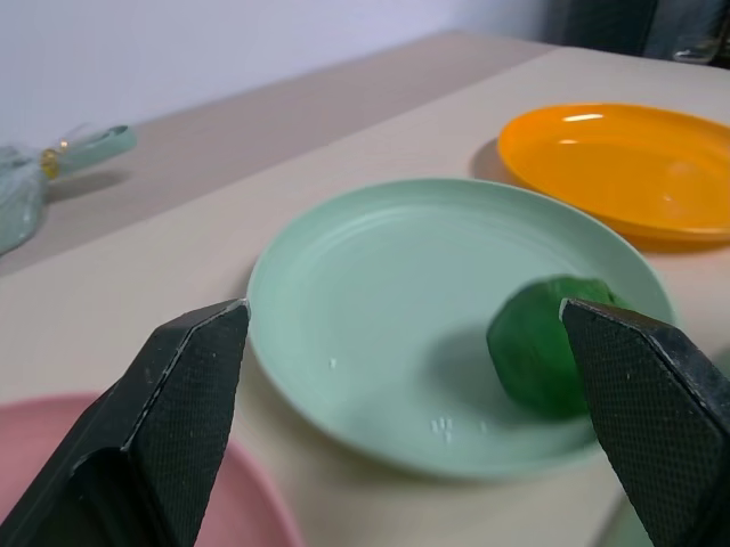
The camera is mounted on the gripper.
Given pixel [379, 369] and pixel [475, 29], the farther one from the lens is pixel [475, 29].
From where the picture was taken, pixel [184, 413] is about 0.069 metres away.
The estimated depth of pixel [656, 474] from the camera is 0.069 metres.
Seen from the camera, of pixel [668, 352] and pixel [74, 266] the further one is pixel [74, 266].
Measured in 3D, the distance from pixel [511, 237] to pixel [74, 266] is 0.269 metres.
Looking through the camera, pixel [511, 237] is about 0.267 metres away.
